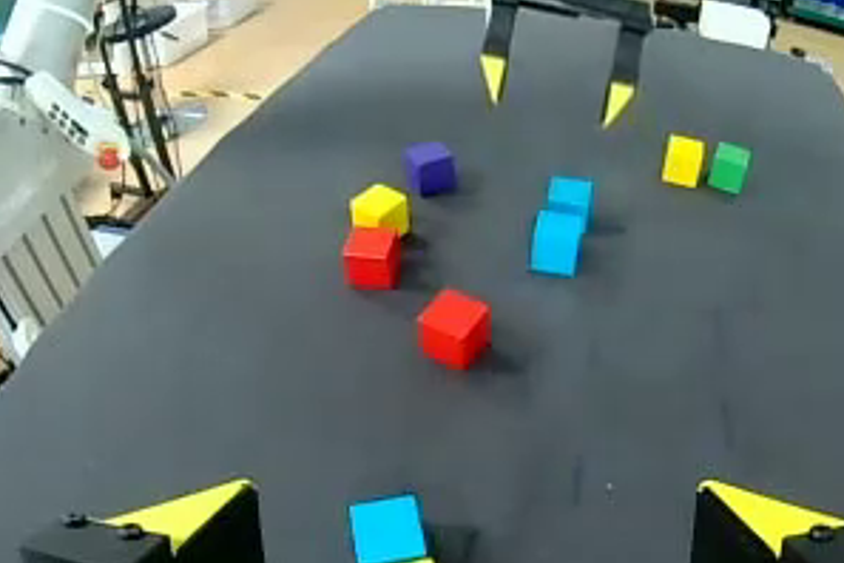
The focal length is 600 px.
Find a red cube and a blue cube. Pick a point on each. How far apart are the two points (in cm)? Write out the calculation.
Red cube: at (458, 322), depth ≈ 33.5 cm
Blue cube: at (387, 527), depth ≈ 24.4 cm
Difference in the image plane ≈ 8.8 cm
Depth difference = 33.5 - 24.4 = 9.1 cm
Distance = √(difference in the image plane² + depth difference²) = √(8.8² + 9.1²) = 12.7 cm
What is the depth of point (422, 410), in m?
0.327
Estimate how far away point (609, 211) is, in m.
0.466
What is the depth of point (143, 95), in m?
1.444
